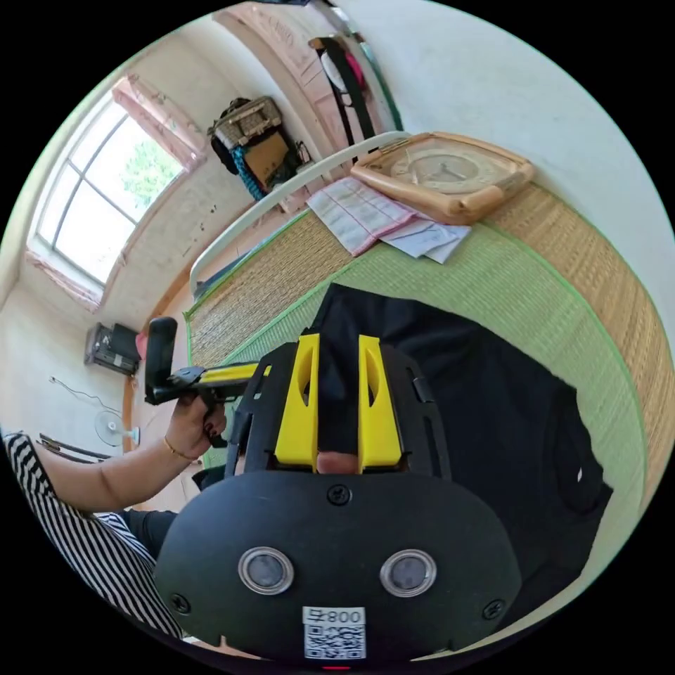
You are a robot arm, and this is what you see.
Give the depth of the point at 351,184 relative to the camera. 46.9 centimeters
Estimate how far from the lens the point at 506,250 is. 25.8 centimeters
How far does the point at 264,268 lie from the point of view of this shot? 48.6 centimeters
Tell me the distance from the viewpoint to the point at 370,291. 33.5 centimeters
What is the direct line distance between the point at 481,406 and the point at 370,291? 24.7 centimeters
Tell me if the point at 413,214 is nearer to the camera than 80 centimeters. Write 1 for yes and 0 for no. 1
